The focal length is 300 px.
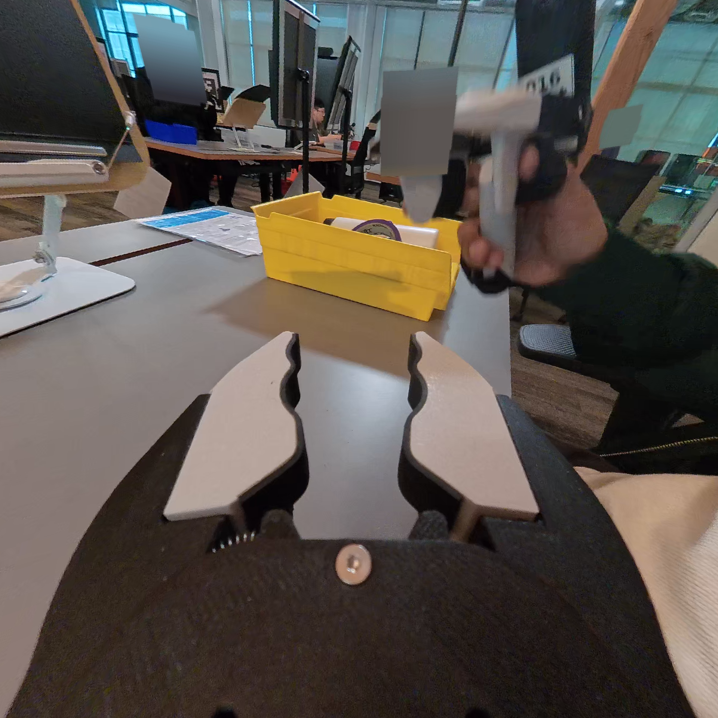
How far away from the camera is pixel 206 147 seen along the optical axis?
220.6 centimetres

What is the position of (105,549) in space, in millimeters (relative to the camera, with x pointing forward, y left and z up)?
(56, 47, -35)

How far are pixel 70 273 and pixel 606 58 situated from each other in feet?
19.930

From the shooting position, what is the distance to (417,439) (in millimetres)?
77

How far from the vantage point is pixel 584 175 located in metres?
2.064

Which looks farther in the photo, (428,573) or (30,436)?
(30,436)

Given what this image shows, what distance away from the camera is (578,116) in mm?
175

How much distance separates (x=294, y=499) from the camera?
0.251ft

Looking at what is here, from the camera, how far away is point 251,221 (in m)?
0.719

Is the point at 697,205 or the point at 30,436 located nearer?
the point at 30,436

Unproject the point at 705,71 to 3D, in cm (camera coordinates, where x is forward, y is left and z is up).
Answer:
(383.4, -441.0, 365.3)

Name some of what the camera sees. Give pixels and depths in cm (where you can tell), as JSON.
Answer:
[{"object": "yellow bin", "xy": [350, 268], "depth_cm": 41.8}, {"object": "purple band", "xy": [384, 230]}]

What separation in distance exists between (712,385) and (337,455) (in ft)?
1.173

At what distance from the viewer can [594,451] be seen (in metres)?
0.380

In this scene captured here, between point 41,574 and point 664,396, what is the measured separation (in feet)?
1.705

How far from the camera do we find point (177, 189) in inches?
85.82

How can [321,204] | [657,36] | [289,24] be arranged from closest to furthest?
[321,204] → [289,24] → [657,36]

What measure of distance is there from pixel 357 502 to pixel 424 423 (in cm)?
15.1
